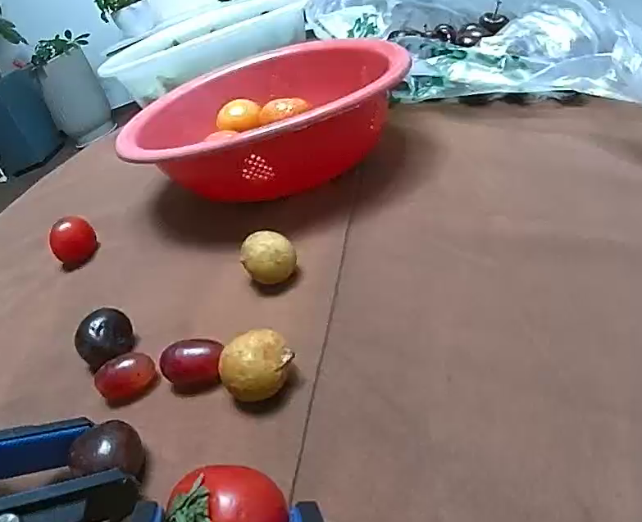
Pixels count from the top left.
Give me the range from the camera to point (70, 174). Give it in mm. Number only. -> 487
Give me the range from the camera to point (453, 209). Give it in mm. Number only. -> 256
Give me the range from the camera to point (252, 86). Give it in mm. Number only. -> 394
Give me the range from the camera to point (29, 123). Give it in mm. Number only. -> 2255
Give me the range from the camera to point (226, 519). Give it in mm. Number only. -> 96
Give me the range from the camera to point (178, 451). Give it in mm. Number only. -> 170
